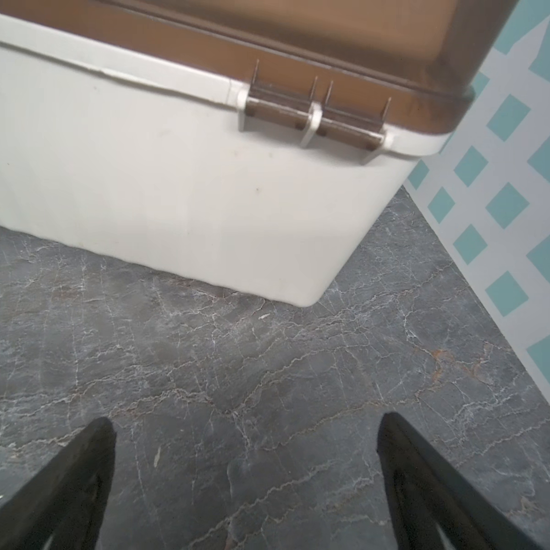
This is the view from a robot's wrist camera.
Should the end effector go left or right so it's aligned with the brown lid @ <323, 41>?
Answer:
right
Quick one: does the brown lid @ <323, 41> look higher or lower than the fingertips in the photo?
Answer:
higher
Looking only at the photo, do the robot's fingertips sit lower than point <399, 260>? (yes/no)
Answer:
yes
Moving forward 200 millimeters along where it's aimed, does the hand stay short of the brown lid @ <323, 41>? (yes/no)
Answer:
no
